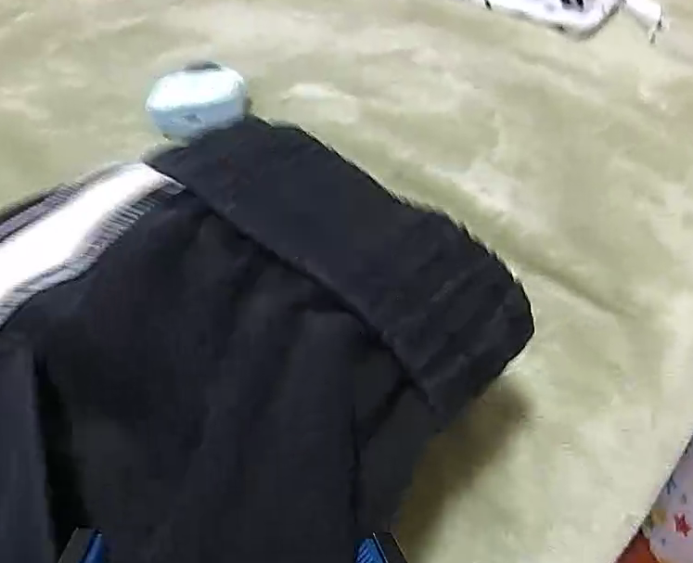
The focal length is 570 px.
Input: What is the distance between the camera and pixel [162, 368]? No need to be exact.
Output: ~16 centimeters
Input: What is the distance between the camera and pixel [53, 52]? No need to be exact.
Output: ~52 centimeters
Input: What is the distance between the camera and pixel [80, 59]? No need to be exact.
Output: ~49 centimeters
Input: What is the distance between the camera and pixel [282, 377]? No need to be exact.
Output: ~15 centimeters
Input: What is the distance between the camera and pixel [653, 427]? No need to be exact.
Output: ~20 centimeters
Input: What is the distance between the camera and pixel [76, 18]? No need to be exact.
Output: ~62 centimeters
